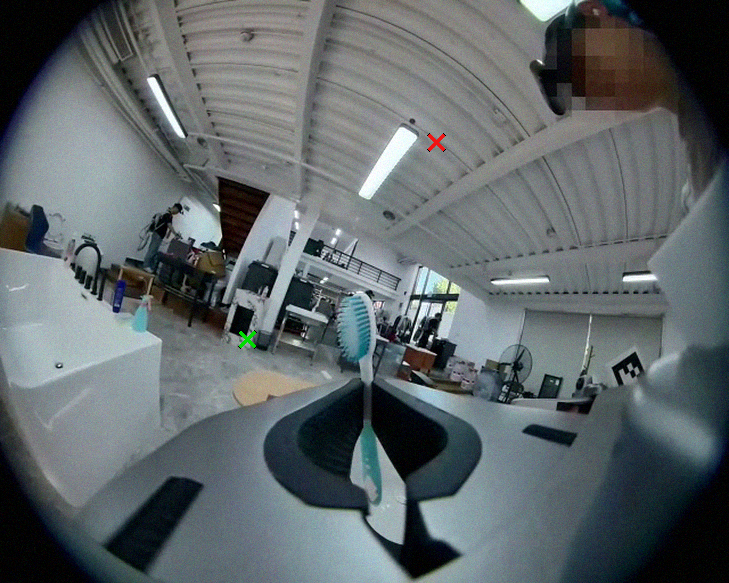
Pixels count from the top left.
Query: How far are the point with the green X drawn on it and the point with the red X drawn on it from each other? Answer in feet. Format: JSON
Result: {"result_ft": 10.9}
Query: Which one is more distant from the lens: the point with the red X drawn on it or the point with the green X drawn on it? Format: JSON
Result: {"result": "point with the green X drawn on it"}
